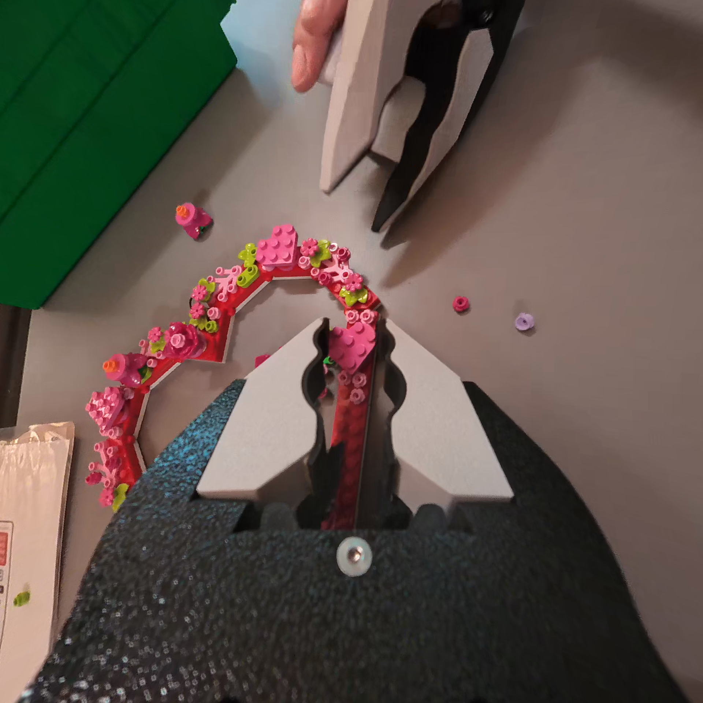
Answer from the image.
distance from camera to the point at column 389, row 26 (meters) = 0.10
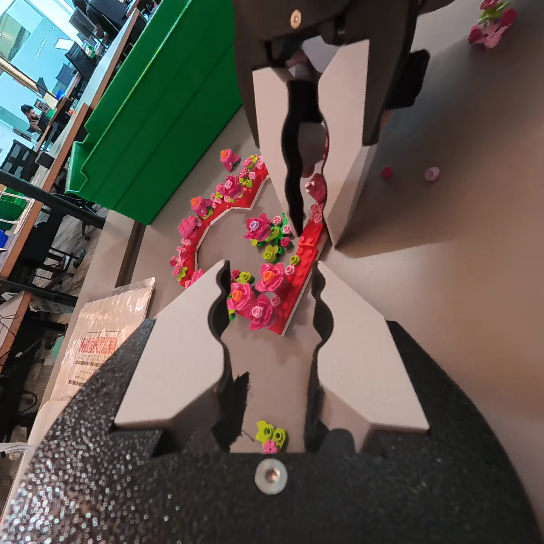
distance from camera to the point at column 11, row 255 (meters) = 1.23
